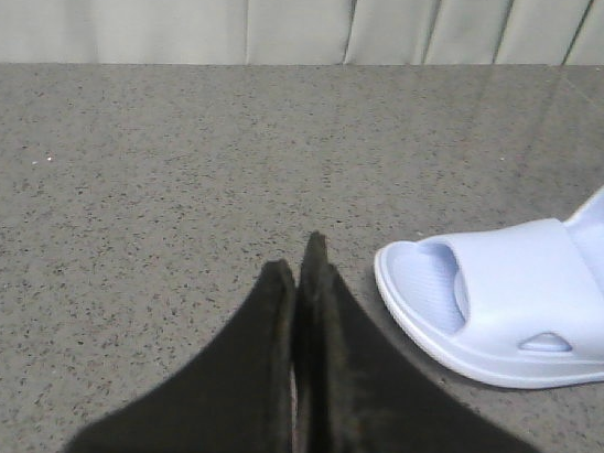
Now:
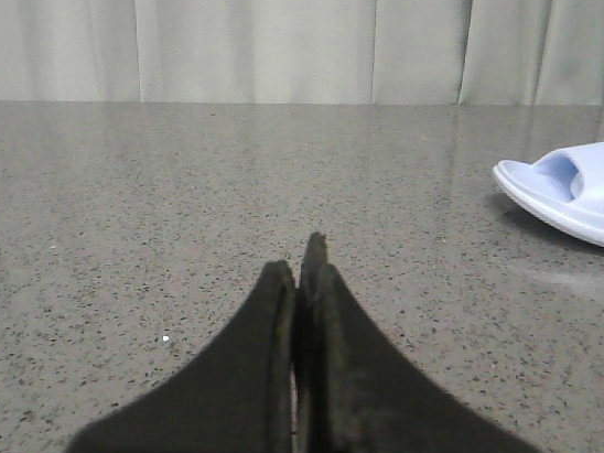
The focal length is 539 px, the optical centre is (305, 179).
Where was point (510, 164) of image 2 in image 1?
[392, 255]
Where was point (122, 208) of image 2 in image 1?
out of view
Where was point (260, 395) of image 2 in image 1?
on the gripper
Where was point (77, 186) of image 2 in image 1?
out of view
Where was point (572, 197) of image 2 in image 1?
[453, 308]
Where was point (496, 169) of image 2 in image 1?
[376, 266]
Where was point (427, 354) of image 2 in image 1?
out of view
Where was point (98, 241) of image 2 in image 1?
out of view
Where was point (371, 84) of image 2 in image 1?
[245, 40]
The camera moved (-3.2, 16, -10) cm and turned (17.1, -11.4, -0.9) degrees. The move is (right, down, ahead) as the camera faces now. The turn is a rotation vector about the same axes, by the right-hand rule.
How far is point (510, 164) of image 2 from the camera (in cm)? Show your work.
Same point in image 1: (392, 255)
Lens distortion: small
With the camera's turn undone = (392, 255) rotated by (-17.1, 11.4, 0.9) degrees = (520, 445)
Shift in y = 445 - 164 = 281 px
Pixels from centre = 445 - 179 = 266 px
Depth = (focal length * move down - pixels from centre * move ahead) / shift = (539 * 16 - 266 * (-10)) / 281 = (8624 - (-2660)) / 281 = 11284 / 281 = 40.2 cm
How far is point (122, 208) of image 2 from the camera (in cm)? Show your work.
Same point in image 1: out of view, so can't triangulate
Estimated depth: about 41.2 cm
